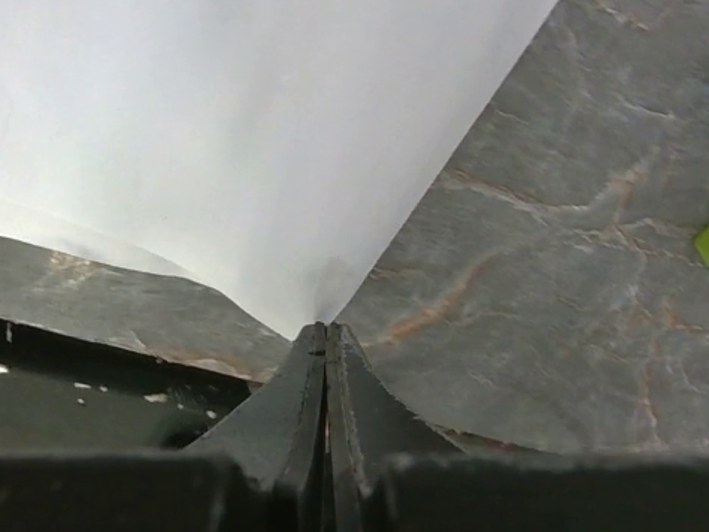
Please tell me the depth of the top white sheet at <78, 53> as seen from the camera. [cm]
Roughly 13.8 cm from the viewpoint.
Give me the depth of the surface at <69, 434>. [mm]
I'd say 188 mm.
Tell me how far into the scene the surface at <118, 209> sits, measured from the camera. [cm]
I'd estimate 16.0 cm.
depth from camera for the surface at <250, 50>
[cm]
It's 15.3 cm away.
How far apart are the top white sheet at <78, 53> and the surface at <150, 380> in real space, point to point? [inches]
approx 3.8 in
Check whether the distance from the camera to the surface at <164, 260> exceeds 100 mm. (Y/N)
Y
